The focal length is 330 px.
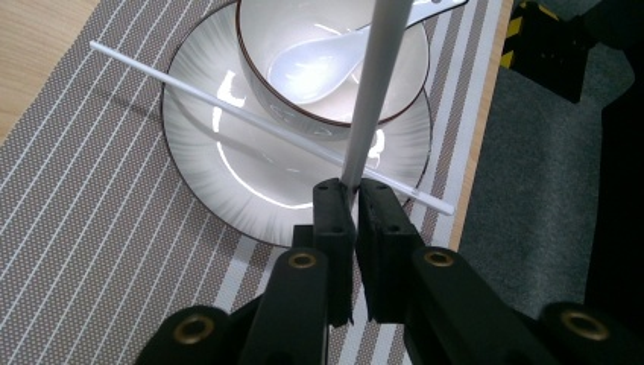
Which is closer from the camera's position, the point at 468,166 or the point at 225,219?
the point at 225,219

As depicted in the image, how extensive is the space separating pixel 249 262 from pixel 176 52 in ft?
0.464

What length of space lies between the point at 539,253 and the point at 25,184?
123.2 cm

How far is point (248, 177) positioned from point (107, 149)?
9.2 centimetres

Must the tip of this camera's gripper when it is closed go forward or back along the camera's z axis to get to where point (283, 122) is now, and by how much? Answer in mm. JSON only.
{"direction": "forward", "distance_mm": 77}

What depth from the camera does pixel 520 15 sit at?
1242 mm

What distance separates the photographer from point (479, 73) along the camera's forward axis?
304 mm

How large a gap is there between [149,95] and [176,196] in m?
0.074

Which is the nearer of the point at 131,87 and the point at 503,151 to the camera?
the point at 131,87

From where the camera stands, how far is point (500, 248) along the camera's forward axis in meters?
1.004

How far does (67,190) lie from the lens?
0.660 feet

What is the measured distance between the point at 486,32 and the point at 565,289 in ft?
3.479

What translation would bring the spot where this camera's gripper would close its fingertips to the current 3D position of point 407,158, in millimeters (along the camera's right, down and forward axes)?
(55, -26, 129)

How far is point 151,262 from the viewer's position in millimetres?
205

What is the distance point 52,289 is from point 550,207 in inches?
50.65

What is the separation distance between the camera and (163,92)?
0.198m

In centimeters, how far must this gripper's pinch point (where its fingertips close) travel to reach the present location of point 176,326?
6.8

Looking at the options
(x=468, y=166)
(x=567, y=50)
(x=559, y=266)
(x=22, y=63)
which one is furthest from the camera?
(x=567, y=50)

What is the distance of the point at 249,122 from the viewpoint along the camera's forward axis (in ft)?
0.722

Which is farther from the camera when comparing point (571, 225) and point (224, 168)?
point (571, 225)

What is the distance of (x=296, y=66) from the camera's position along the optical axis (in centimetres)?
22.1

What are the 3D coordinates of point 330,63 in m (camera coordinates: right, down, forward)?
(0.006, -0.080, 0.219)

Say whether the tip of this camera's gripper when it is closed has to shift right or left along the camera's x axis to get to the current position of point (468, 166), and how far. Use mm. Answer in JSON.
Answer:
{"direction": "right", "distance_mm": 117}

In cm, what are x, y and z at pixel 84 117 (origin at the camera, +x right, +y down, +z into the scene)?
(-15.3, -4.3, 21.2)

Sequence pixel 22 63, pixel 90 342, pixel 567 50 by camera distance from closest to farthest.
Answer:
pixel 90 342 < pixel 22 63 < pixel 567 50

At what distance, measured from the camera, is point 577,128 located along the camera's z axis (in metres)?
1.197

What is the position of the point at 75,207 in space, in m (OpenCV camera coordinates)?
(-0.150, 0.015, 0.200)
